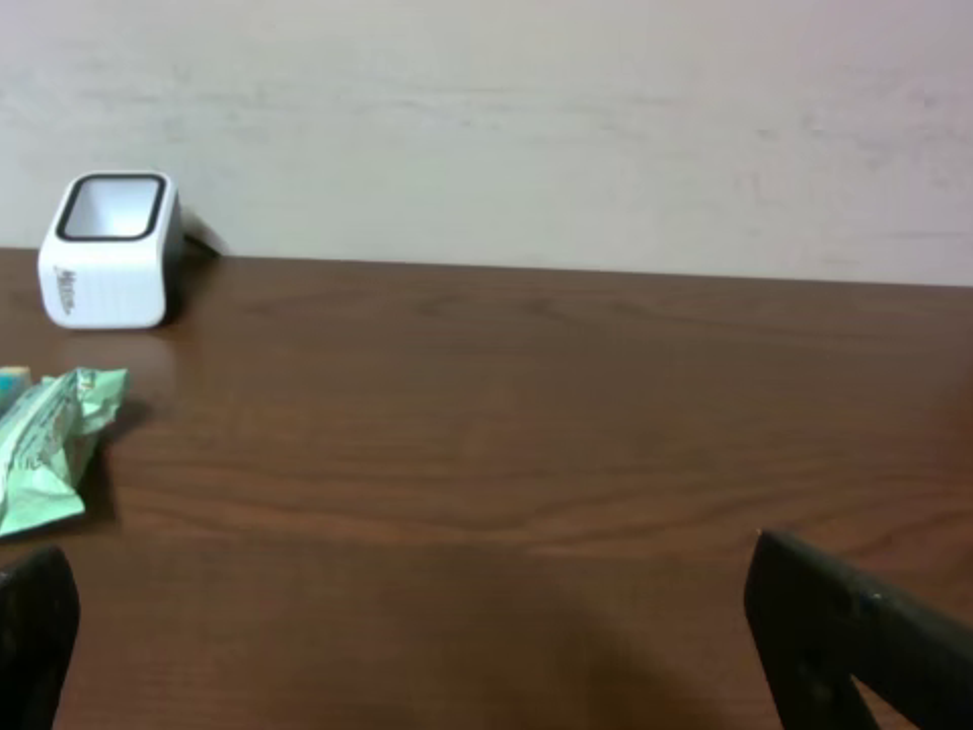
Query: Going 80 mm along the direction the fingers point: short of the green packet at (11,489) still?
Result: yes
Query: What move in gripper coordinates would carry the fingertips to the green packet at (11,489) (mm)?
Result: left by 178, then down by 105, then forward by 174
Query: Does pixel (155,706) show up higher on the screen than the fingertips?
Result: no
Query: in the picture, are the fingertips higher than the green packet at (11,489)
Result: no
